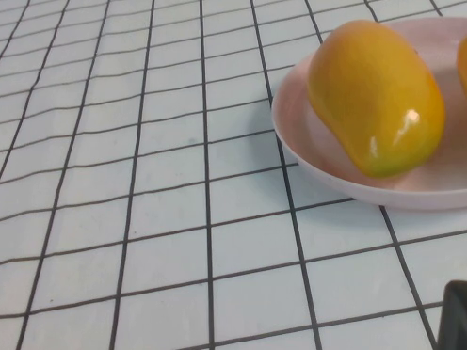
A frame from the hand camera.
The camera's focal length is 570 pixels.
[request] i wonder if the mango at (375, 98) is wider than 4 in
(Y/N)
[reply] N
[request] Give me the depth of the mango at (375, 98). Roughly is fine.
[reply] That's 29 cm.
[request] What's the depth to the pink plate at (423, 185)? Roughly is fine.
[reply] The pink plate at (423, 185) sits about 31 cm away.
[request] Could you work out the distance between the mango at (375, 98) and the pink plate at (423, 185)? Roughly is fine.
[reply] I get 5 cm.
